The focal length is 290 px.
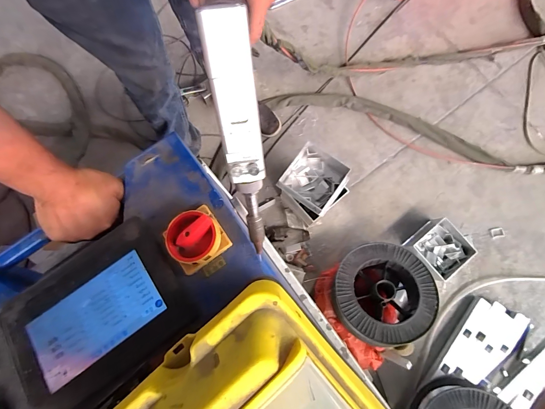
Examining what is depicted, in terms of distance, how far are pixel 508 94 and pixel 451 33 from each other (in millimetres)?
345

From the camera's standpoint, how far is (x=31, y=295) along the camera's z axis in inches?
14.17

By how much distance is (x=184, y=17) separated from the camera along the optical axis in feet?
2.184

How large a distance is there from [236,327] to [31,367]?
0.325 m

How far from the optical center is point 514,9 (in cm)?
124.8

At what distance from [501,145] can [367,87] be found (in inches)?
21.87

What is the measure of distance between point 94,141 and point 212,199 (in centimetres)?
94.6

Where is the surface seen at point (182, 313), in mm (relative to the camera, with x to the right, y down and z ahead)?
(-107, 129, 344)

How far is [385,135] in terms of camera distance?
3.720ft

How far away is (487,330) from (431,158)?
24.48 inches

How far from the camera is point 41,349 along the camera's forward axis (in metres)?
0.342

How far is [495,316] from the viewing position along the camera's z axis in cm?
95.8

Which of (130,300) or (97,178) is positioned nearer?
(130,300)

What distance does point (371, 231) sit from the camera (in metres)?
1.051

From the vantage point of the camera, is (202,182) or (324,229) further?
(324,229)

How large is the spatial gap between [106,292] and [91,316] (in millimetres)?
31

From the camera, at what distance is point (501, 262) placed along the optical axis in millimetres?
1009

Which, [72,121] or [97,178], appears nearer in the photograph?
[97,178]

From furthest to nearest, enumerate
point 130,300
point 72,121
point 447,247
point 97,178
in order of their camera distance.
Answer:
point 72,121 > point 447,247 > point 97,178 > point 130,300

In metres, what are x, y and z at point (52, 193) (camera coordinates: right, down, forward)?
(-0.275, -0.014, 0.361)

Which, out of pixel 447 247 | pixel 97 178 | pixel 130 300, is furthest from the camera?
pixel 447 247

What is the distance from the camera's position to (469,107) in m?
1.170

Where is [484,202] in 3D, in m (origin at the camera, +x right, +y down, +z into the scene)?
(0.771, -0.007, 1.035)
